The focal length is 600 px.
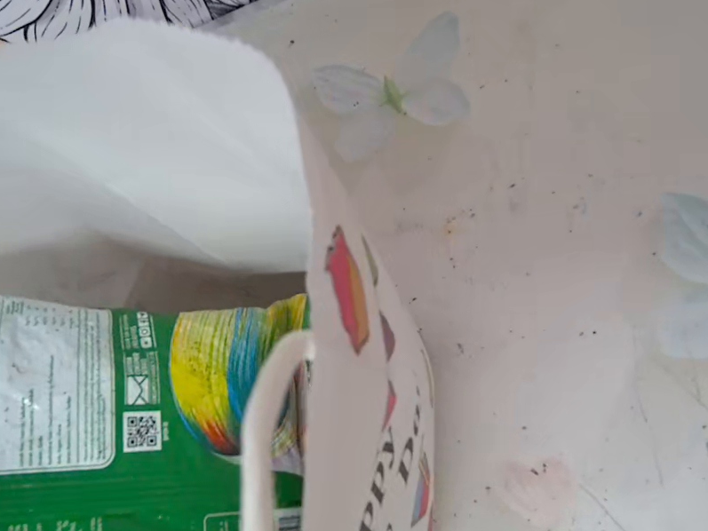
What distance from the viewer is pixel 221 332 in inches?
7.91

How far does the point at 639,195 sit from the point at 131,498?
0.297 metres

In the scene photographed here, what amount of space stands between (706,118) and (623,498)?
0.194 metres

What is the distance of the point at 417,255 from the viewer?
372mm

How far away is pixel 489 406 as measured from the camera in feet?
1.070

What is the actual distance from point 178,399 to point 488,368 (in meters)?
0.197

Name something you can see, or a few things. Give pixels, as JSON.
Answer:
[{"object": "cord handle", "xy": [258, 509]}]

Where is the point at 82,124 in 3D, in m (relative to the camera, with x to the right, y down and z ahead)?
(-0.072, -0.034, 0.156)

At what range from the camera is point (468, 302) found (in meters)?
0.352

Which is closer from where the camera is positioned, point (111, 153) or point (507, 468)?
point (111, 153)

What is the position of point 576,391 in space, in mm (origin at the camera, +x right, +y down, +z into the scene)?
(113, 63, 317)

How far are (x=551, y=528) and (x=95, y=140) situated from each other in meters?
0.265

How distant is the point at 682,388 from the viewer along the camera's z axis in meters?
0.303

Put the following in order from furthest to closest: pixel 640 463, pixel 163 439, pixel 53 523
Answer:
pixel 640 463, pixel 163 439, pixel 53 523

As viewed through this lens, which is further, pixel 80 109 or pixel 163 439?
pixel 163 439

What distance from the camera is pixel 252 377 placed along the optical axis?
0.631 feet

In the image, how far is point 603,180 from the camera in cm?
35.4

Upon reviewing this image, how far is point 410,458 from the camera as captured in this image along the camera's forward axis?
6.52 inches
